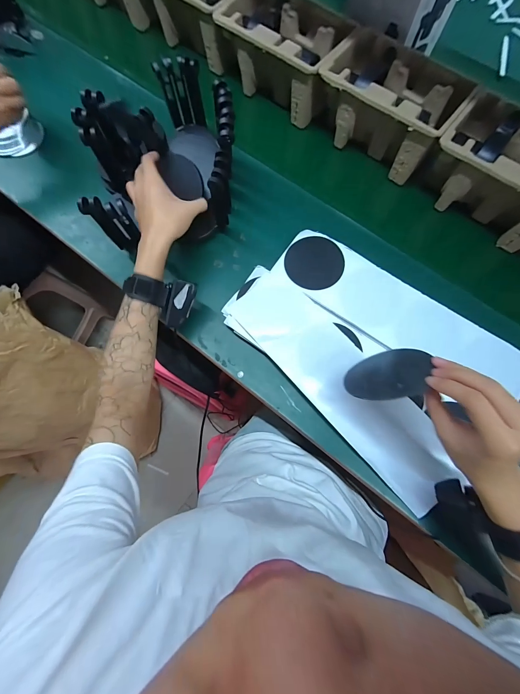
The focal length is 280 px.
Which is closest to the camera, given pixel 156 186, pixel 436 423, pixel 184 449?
pixel 436 423

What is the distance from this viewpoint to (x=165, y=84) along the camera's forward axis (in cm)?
42.5

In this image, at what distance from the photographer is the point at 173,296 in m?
0.386

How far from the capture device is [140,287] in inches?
14.39

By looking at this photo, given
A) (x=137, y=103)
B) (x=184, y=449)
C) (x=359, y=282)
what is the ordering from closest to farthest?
(x=359, y=282) < (x=137, y=103) < (x=184, y=449)

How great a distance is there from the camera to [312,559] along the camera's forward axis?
27.0 centimetres

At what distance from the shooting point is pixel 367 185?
571mm

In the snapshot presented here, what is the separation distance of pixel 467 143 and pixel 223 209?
0.384 m

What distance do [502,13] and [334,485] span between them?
44.77 inches

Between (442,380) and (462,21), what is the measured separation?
3.167 feet

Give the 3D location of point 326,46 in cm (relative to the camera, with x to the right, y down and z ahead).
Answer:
(11.9, -53.8, 49.4)

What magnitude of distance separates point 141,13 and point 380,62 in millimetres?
551

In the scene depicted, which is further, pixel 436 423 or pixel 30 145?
pixel 30 145

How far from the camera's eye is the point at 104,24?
0.719 metres

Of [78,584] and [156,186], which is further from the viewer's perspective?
[156,186]

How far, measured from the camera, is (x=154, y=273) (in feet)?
1.246

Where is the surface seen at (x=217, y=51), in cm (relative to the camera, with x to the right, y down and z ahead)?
(-8.5, -59.7, 55.9)

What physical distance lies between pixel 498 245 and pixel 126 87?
0.813 meters

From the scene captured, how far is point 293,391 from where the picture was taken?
42.0cm

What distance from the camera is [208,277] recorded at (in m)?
0.472

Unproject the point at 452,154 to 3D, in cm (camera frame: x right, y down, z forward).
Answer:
(29.7, -29.8, 42.7)

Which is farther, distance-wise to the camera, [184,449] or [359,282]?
[184,449]

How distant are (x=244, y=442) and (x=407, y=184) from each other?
58.6 centimetres
